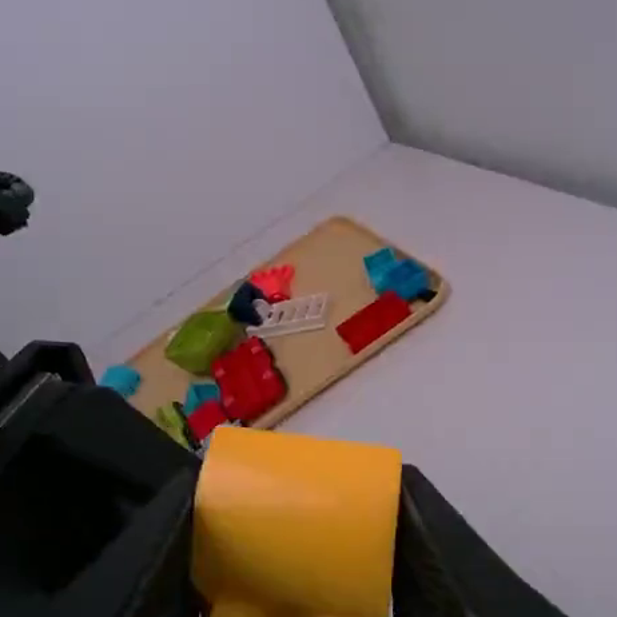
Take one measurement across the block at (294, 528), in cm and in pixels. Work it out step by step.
Actual span ≈ 3.0 cm
Endpoints: (194, 521), (394, 535)
Span in the image = √((394 − 194)² + (535 − 521)²) = 200 px
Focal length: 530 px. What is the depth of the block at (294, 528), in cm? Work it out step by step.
Distance from the camera = focal length × actual span ÷ span in the image = 530 × 3.0 ÷ 200 = 8.0 cm
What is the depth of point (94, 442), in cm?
11.1
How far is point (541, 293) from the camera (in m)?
0.428
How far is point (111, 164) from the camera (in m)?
0.705
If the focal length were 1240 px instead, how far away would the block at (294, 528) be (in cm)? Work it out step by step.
Distance from the camera = focal length × actual span ÷ span in the image = 1240 × 3.0 ÷ 200 = 18.6 cm
